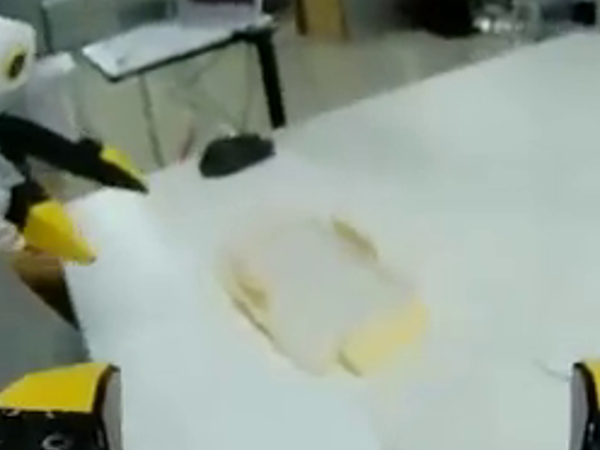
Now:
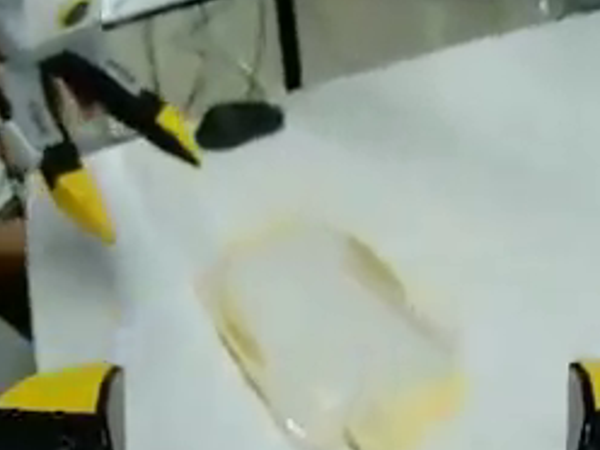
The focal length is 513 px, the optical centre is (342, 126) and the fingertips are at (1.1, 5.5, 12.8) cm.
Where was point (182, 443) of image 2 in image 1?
[211, 409]
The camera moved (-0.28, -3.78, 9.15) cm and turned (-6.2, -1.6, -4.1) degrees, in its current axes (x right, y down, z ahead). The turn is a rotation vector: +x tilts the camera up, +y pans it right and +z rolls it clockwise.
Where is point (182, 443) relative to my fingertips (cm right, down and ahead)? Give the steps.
Match in image 1: (211, 409)
Lens distortion: too large to triangulate
Estimated depth: about 22.2 cm
Right of the camera: about -8.4 cm
Down from the camera: about 16.6 cm
From the fingertips = (right, down, depth) - fingertips = (-8.4, 16.6, 22.2) - (1.1, 5.5, 12.8) = (-9.5, 11.1, 9.4) cm
Between the fingers? no
